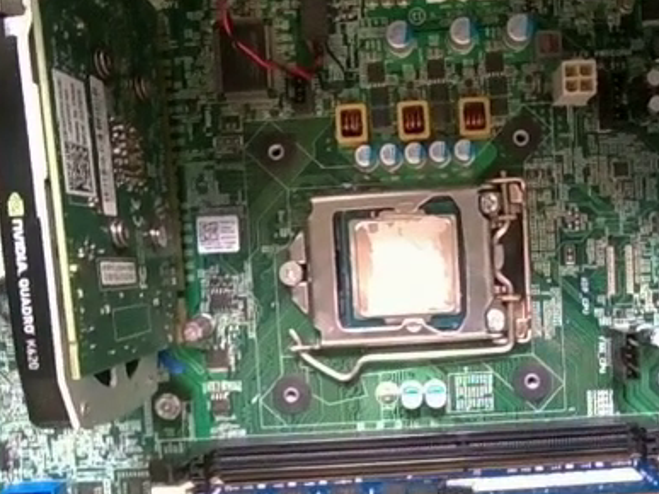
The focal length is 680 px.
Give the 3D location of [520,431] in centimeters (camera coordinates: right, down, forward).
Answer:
(5.8, 5.6, 19.8)

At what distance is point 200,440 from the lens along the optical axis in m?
0.211

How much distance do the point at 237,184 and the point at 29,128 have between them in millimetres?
76

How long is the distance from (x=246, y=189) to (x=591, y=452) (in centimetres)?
13.3

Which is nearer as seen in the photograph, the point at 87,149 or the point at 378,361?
the point at 87,149

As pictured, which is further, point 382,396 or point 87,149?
point 382,396

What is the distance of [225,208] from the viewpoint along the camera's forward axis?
21.3 cm

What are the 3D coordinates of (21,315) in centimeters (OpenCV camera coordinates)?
(-6.4, 1.5, 14.5)

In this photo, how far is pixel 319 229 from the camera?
0.206 meters

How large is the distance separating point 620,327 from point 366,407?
8.3 centimetres

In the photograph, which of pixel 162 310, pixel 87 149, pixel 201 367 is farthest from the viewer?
pixel 201 367

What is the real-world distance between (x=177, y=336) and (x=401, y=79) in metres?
0.103

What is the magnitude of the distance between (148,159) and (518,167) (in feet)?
0.354

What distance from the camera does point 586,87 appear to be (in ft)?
0.646

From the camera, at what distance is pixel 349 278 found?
20.5 cm

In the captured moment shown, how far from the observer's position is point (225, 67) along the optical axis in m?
0.214

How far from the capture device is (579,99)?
0.199 metres

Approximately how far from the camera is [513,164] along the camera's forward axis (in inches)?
8.08

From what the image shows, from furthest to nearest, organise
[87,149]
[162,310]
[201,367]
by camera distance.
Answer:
[201,367]
[162,310]
[87,149]

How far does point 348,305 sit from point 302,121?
0.191 feet

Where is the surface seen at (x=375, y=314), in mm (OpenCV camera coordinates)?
(14, 21, 203)

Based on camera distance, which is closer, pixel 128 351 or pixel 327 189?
pixel 128 351

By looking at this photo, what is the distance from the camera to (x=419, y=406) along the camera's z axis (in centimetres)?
20.5
